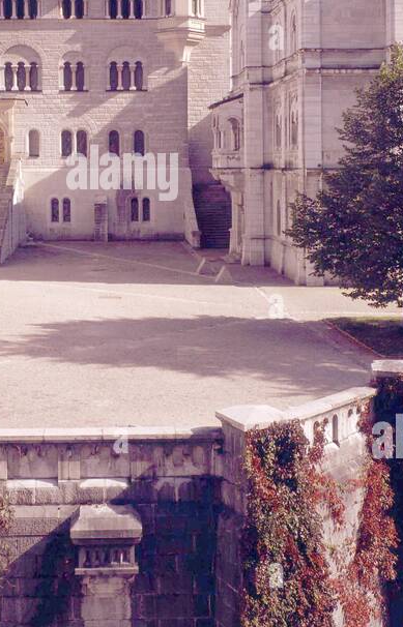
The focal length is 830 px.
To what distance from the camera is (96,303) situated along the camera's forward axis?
28485 millimetres

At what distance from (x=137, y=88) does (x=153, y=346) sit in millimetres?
33208

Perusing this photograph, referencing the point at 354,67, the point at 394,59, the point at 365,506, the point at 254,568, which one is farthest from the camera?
the point at 354,67

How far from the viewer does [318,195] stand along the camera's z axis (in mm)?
25802

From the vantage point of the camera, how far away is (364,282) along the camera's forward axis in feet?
77.8

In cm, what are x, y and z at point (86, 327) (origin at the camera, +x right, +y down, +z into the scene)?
(-332, 37, 2392)

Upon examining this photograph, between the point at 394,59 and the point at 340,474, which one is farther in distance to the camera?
the point at 394,59

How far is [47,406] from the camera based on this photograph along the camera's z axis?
1596cm

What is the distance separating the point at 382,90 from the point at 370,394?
12734mm

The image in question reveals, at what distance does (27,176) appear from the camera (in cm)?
5038

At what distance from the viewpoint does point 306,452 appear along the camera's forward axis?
43.3ft

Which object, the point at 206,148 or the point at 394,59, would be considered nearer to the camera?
the point at 394,59

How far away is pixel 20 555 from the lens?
12786 millimetres

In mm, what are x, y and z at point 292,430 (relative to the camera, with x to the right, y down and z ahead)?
(1334, 1719, 12920)

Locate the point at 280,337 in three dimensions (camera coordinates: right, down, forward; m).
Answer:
(2.14, 0.61, 23.54)

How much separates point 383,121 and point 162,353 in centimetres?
993

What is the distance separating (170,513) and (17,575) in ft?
8.16

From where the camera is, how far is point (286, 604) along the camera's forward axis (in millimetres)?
12796

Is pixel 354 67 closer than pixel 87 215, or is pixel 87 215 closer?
pixel 354 67

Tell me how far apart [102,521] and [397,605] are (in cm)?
597

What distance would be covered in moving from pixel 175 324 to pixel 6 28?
107ft

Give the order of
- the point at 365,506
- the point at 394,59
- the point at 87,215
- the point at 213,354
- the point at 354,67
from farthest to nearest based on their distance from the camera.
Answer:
the point at 87,215 → the point at 354,67 → the point at 394,59 → the point at 213,354 → the point at 365,506

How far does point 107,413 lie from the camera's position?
1555 centimetres
